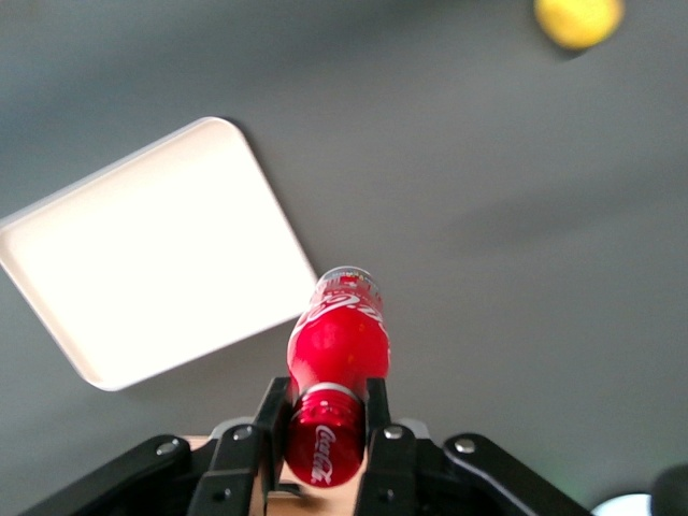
### Let me know the depth of the bottle at x=339, y=339. Answer in m. Reply in plain English.
The camera's distance to the bottle at x=339, y=339 comes out to 0.170 m.

### So how far is the spot at x=190, y=305 from the bottle at x=339, y=339? Answer in m. Reply in plain English.
The actual distance between the spot at x=190, y=305 and the bottle at x=339, y=339 is close to 0.431 m.

### How far back from the lens is the spot at x=638, y=290? Answer in m. Reply in plain English.
Along the camera's viewing axis, the spot at x=638, y=290 is 0.521 m out.

### is the camera less than 0.3 m away from the spot at x=490, y=295
no

